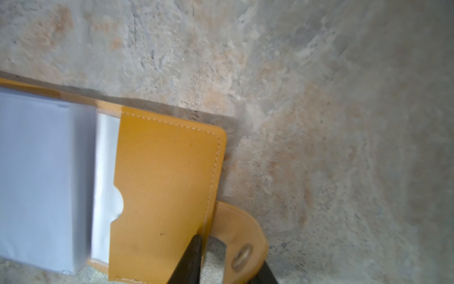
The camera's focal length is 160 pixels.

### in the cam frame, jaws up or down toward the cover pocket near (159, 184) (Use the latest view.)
Up

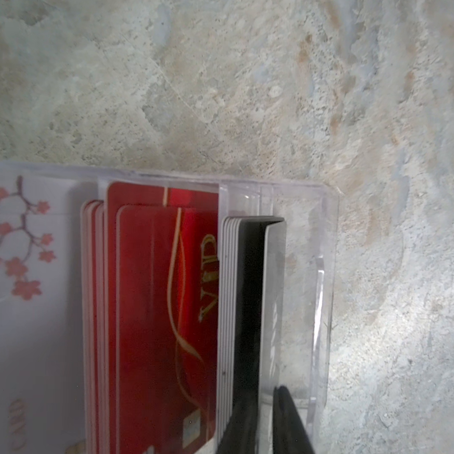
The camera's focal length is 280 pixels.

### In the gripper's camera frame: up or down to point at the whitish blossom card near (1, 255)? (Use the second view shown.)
Up

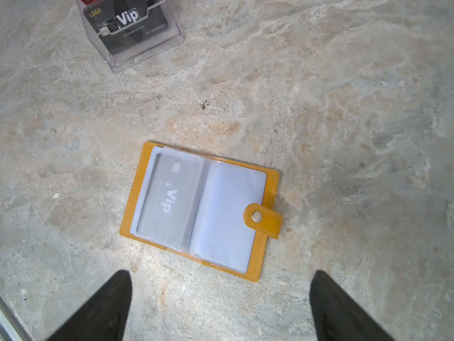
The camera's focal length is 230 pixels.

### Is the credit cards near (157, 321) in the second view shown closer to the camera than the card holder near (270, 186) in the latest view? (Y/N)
Y

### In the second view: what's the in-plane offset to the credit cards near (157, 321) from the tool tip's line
Left by 3.1 cm and up by 2.8 cm

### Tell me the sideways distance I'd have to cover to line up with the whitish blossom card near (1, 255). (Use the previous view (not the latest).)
Left by 6.7 cm

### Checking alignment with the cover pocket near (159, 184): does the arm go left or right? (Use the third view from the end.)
Left

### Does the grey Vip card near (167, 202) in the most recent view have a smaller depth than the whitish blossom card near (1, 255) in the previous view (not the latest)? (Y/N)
N

